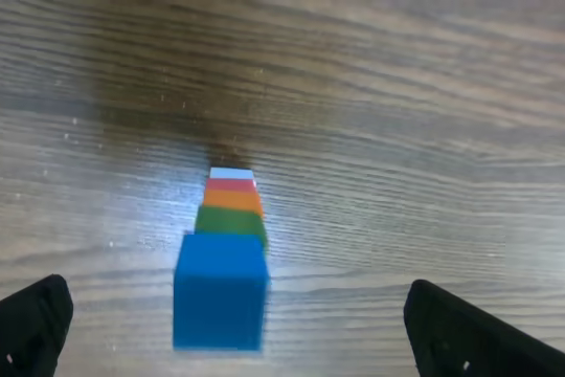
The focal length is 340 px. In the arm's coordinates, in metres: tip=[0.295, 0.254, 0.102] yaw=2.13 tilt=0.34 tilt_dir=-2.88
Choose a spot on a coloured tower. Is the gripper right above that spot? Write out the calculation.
Coloured tower: at (232, 207)
Going straight down, the gripper lands at: (238, 284)
Gap right in the image ≈ -0.001 m
Gap up in the image ≈ 0.010 m
Image right, in the arm's axes = (cos(yaw), sin(yaw)) = (cos(2.13), sin(2.13)) = (-0.531, 0.848)
Image up, in the arm's axes = (-sin(yaw), cos(yaw)) = (-0.848, -0.531)
Move = gap right × image right + gap up × image up = -0.001 × (-0.531, 0.848) + 0.010 × (-0.848, -0.531) = (-0.008, -0.006) m
Target = tip + move = (0.295, 0.254) + (-0.008, -0.006) = (0.287, 0.248) m
Distance to move = √((-0.008)² + (-0.006)²) = 0.010 m
Lined up (within 0.02 m)? 0.010 < 0.02, so yes
